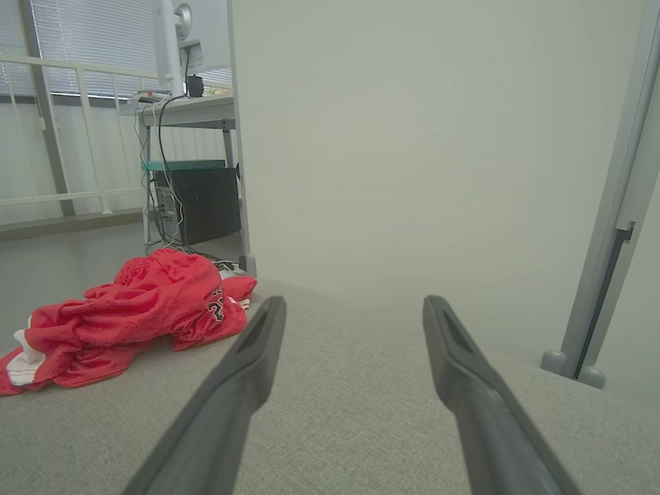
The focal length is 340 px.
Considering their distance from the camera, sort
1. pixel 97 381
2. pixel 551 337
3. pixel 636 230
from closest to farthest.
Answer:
pixel 97 381 → pixel 636 230 → pixel 551 337

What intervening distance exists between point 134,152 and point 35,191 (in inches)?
26.28

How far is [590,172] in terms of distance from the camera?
1.772 feet

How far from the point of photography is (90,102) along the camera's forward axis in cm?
236.9

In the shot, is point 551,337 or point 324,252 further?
point 324,252

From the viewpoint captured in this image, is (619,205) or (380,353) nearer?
(380,353)

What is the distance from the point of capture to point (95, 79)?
2372 mm

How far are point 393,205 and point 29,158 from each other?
2.52 m

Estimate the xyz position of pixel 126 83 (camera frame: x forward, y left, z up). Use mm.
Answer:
(2504, 1430, 1149)

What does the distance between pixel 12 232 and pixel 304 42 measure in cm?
228.6

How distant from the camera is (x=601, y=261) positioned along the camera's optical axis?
1.806 ft

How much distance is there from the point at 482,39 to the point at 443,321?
697 mm

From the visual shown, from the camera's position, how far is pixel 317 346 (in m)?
0.39

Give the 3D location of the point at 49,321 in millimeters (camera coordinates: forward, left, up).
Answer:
(360, 296, -78)

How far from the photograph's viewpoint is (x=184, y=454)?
0.06 m

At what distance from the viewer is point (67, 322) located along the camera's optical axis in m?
0.36

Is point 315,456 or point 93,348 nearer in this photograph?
point 315,456

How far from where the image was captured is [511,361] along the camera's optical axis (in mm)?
381

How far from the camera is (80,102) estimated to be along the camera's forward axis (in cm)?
234.2

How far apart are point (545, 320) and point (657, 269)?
0.20 metres

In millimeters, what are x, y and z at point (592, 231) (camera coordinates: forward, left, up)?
(552, -449, 29)

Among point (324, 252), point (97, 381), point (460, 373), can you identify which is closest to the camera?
point (460, 373)

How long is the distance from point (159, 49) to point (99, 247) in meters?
1.29
